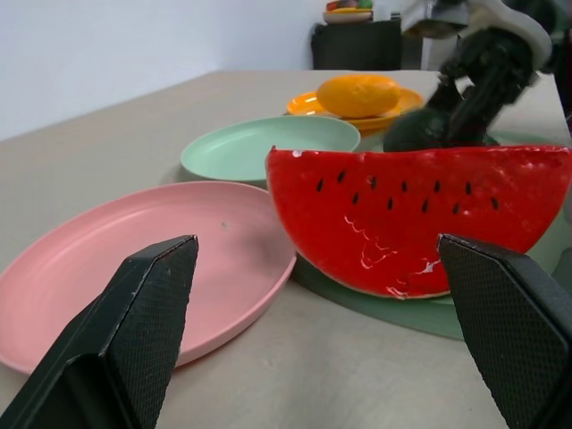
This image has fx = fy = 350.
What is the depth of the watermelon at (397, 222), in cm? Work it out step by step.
Real size ≈ 13.9 cm
Opposite edges: (283, 223), (553, 221)
Apparent size = √((553 − 283)² + (223 − 221)²) = 270 px
Distance from the camera = focal length × real size / apparent size = 350 × 13.9 / 270 = 18.0 cm
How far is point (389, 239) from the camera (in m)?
0.195
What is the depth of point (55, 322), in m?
0.207
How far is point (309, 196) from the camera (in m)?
0.203
